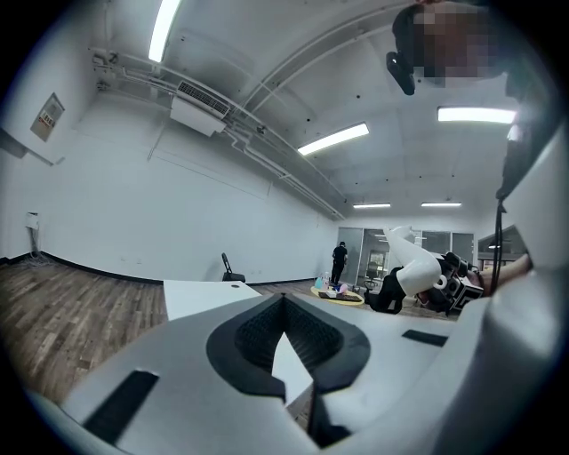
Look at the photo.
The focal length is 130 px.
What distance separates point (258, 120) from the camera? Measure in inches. 70.5 in
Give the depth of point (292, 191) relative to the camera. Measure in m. 3.994 m
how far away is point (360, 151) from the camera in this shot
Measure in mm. 2880 mm
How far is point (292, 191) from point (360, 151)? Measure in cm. 217.9 cm
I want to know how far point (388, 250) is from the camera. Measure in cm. 421.6 cm
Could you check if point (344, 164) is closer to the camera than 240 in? yes
